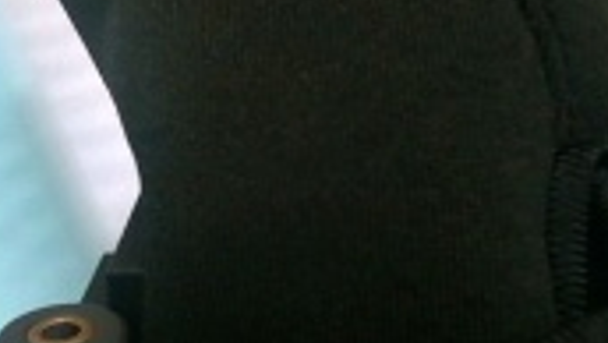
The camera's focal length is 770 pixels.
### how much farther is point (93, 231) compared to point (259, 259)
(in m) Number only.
0.172

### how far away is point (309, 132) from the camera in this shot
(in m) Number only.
0.072

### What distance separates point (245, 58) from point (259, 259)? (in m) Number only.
0.019

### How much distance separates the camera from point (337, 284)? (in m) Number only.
0.070

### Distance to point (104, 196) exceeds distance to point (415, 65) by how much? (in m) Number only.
0.179

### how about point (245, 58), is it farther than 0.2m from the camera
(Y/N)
N

